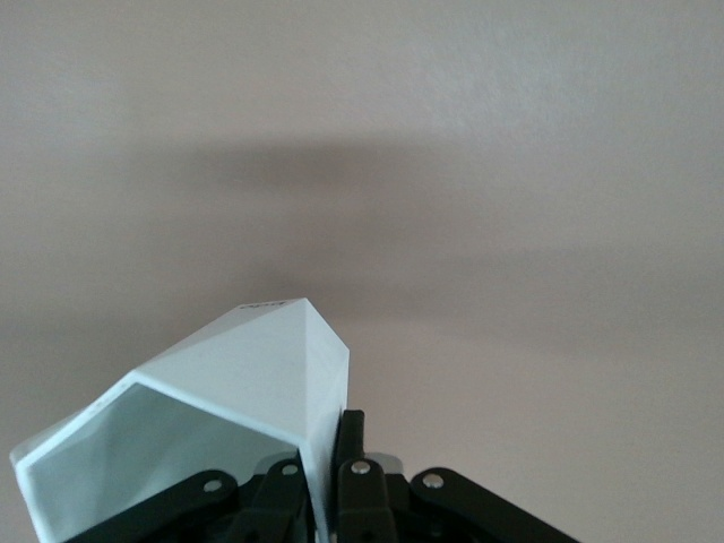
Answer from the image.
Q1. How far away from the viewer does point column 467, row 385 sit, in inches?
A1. 13.0 in

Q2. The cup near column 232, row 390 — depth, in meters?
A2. 0.134 m

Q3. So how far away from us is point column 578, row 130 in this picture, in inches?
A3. 10.3 in

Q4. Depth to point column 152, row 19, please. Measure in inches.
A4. 10.2 in

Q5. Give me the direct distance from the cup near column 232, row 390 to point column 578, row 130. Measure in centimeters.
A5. 24.5 cm

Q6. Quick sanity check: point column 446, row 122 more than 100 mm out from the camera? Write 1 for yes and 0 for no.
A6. 1

